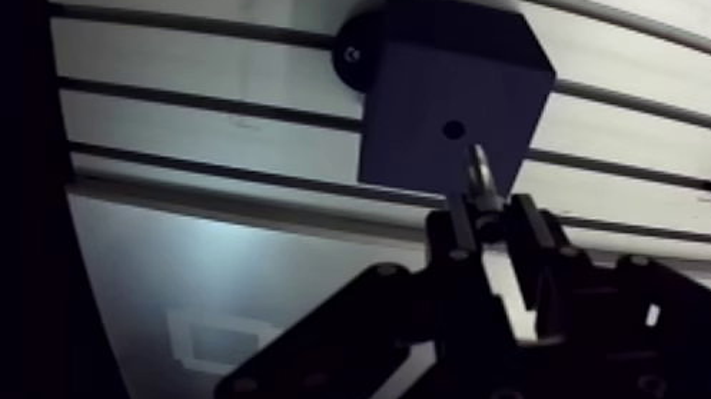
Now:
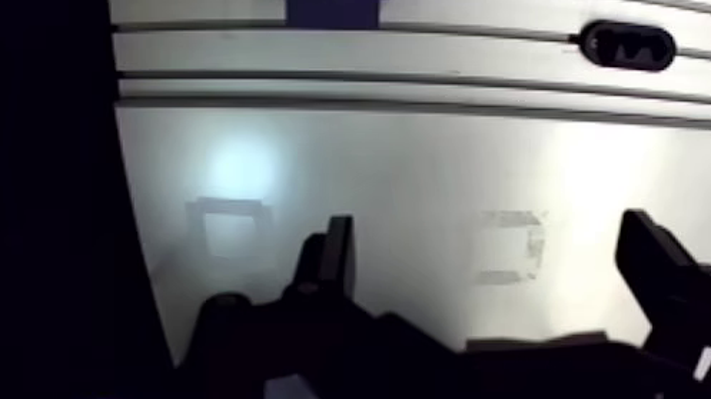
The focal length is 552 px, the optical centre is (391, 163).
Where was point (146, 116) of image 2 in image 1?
[114, 213]
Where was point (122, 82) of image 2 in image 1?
[76, 156]
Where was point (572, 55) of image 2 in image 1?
[706, 204]
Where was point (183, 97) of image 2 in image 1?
[168, 191]
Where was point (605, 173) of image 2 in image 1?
hidden
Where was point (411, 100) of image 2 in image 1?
hidden
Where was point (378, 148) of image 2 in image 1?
hidden
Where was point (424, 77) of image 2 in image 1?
hidden
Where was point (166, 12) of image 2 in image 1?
[146, 73]
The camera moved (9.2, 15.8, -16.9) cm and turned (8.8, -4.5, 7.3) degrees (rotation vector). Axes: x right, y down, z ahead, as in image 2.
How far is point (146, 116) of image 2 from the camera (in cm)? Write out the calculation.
In image 1: (114, 213)
Lens distortion: too large to triangulate
Depth by eye ≈ 52.1 cm
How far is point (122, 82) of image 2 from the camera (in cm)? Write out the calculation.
In image 1: (76, 156)
Lens distortion: too large to triangulate
Depth by eye ≈ 51.7 cm
